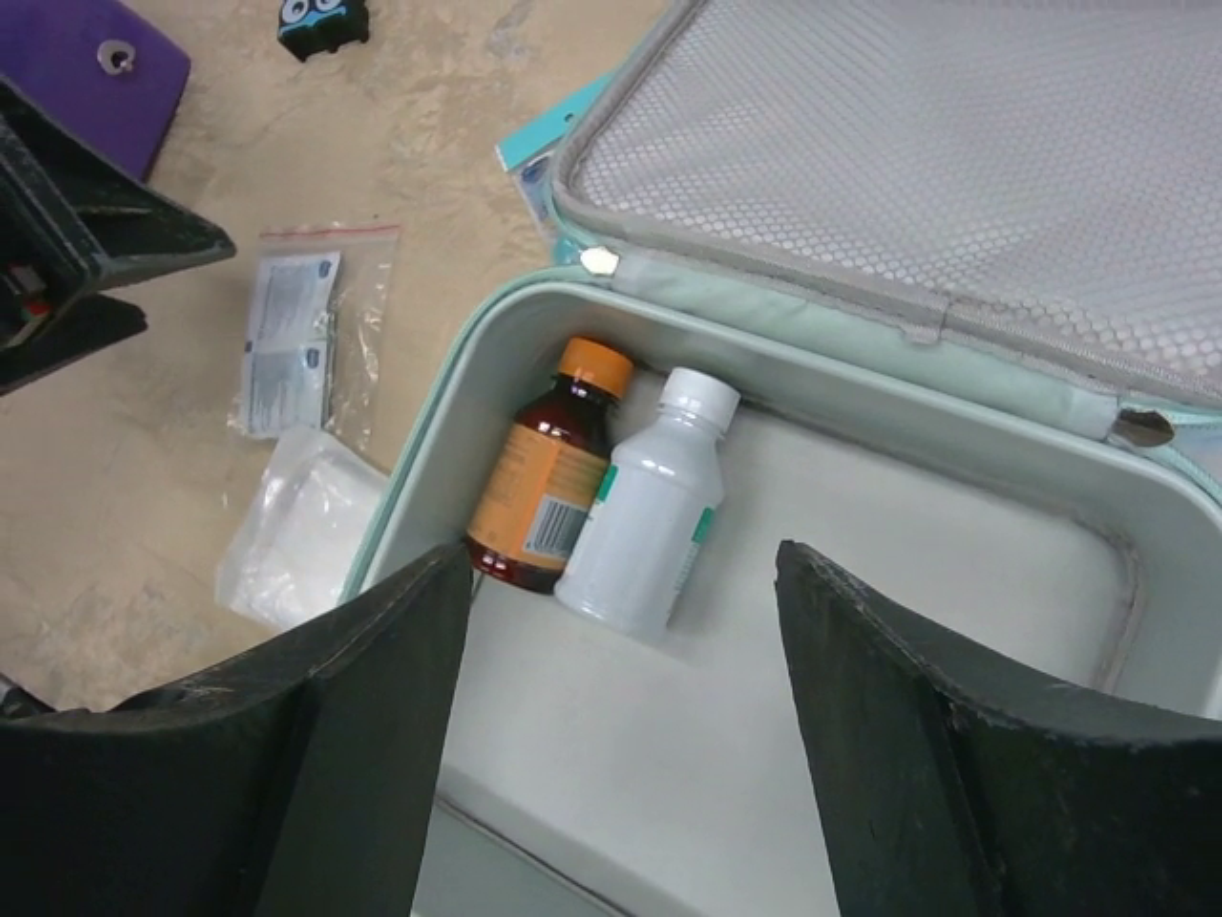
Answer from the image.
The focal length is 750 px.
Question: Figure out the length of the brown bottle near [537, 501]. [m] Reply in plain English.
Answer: The longest visible dimension of the brown bottle near [537, 501] is 0.10 meters.

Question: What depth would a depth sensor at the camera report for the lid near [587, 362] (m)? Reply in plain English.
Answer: The z-distance from the camera to the lid near [587, 362] is 0.29 meters.

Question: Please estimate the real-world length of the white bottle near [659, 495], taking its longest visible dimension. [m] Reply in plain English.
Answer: The longest side of the white bottle near [659, 495] is approximately 0.10 meters.

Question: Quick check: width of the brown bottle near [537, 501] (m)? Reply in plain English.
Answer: For the brown bottle near [537, 501], the width is 0.04 meters.

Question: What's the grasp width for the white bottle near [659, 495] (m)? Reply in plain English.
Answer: The breadth of the white bottle near [659, 495] is about 0.04 meters.

